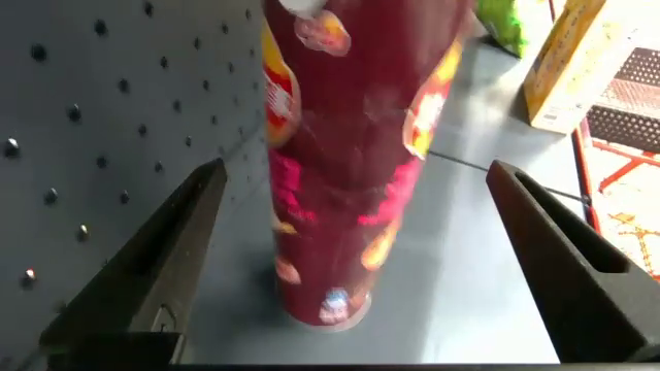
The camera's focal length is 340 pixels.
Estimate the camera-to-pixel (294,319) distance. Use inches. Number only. 8.2
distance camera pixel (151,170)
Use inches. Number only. 6.9
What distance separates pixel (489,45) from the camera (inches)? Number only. 21.1
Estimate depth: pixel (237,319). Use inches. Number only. 8.0
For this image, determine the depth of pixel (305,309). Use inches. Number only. 7.6
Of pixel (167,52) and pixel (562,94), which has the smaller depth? pixel (167,52)
